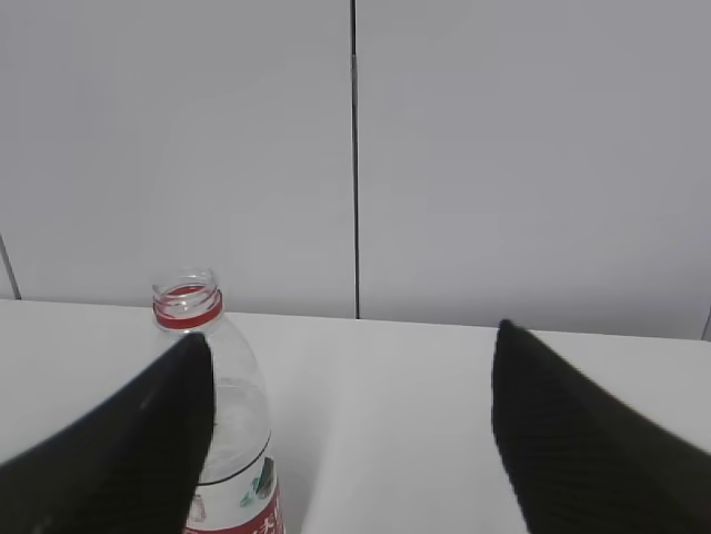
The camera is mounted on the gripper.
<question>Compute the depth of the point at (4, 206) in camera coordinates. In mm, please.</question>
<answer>The depth is 622 mm.</answer>
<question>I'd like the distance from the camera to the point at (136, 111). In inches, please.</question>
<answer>Around 21.5 in.</answer>
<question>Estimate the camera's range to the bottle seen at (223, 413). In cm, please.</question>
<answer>Maybe 26.9 cm.</answer>
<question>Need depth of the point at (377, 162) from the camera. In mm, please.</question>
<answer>I'd say 539 mm.</answer>
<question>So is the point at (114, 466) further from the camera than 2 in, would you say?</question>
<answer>Yep</answer>
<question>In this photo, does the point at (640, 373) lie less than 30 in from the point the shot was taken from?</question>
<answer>Yep</answer>
